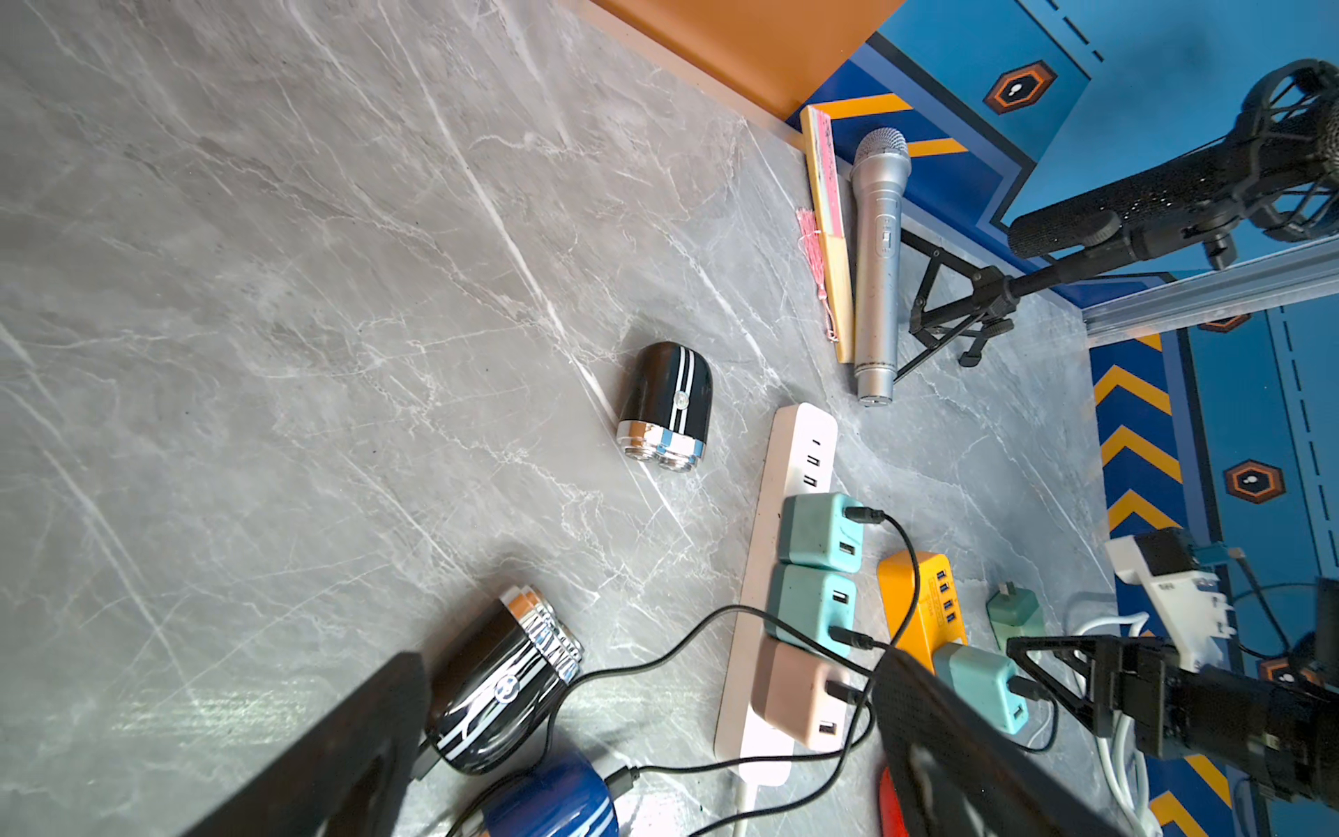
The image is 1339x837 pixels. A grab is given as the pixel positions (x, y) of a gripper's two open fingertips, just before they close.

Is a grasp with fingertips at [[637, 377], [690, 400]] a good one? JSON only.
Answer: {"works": false, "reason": "too_narrow"}

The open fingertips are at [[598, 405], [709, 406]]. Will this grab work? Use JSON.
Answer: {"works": true}

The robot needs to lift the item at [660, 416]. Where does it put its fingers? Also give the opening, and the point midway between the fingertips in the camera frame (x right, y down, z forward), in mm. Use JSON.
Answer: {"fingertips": [[593, 405], [713, 430]], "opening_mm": 85, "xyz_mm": [2, 4, 296]}

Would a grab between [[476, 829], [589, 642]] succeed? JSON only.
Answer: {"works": false, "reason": "slips"}

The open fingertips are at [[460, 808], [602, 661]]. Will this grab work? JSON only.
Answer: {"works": false, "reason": "slips"}

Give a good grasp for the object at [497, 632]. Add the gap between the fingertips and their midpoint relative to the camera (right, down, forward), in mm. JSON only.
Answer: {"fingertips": [[422, 763], [583, 622]], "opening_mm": 90, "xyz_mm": [-72, 129, 235]}

